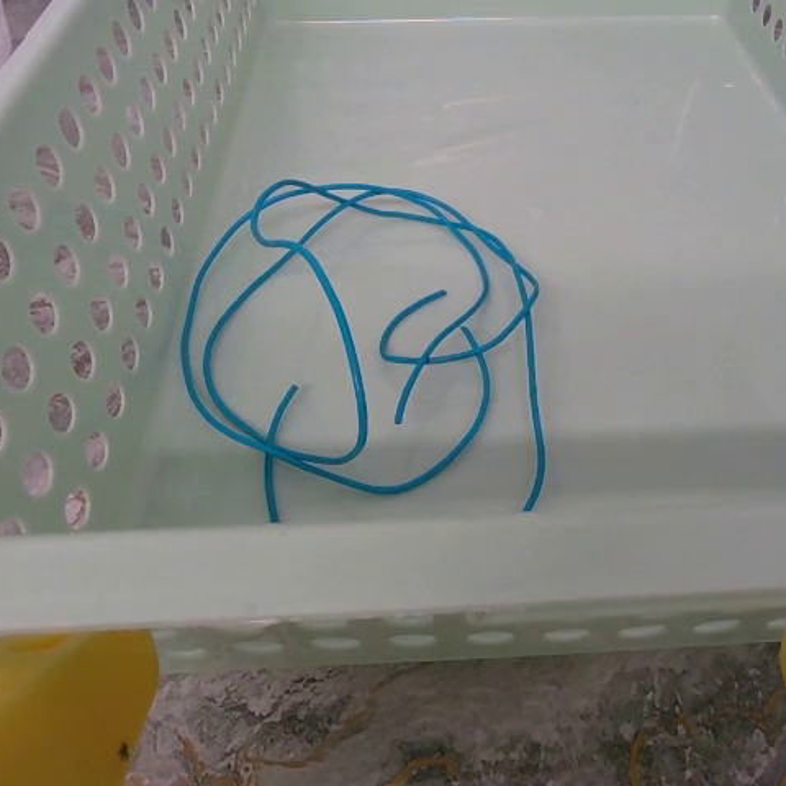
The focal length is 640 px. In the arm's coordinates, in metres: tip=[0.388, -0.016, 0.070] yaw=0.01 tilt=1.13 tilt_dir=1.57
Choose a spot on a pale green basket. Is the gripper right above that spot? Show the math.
Pale green basket: pixel (429, 557)
Spot straight below the gripper: (469, 635)
Error right in the image ≈ -0.005 m
Error up in the image ≈ 0.000 m
Image right, in the arm's axes = (cos(yaw), sin(yaw)) = (cos(0.01), sin(0.01)) = (1.000, 0.010)
Image up, in the arm's axes = (-sin(yaw), cos(yaw)) = (-0.010, 1.000)
Move = error right * image right + error up * image up = -0.005 * (1.000, 0.010) + 0.000 * (-0.010, 1.000) = (-0.005, 0.000) m
Goal = tip + move = (0.388, -0.016) + (-0.005, 0.000) = (0.383, -0.016) m
Length of the move = sqrt((-0.005)^2 + 0.000^2) = 0.005 m
Lined up (within 0.02 m)? 0.005 < 0.02, so yes
